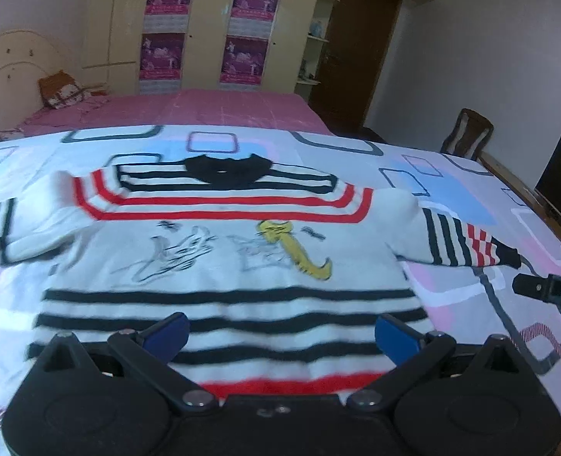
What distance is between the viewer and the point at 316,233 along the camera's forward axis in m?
0.403

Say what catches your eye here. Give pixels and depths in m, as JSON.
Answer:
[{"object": "small white sweater", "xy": [221, 256], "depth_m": 0.334}, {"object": "patterned bedsheet", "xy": [444, 171], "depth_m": 0.772}, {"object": "pink bed", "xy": [175, 110], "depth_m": 1.465}]

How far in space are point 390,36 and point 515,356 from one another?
3892 millimetres

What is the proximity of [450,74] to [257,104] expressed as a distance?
2032 millimetres

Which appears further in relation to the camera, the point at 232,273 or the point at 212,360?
the point at 232,273

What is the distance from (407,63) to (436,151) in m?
1.241

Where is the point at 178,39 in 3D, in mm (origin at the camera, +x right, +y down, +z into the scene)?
(-899, -1688, 2035)

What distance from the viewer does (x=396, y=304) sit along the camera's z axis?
0.320 meters

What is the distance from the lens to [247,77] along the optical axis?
8.057 ft

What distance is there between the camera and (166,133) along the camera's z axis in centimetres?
60.3

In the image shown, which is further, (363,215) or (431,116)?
(431,116)

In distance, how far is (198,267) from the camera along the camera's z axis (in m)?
0.315

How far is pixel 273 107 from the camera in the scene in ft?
5.753

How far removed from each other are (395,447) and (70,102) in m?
2.205

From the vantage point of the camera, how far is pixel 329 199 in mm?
482

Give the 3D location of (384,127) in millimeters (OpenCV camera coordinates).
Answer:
(1292, -1287, 3307)

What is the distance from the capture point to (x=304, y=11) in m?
2.140

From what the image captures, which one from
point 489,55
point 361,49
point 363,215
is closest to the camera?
point 363,215
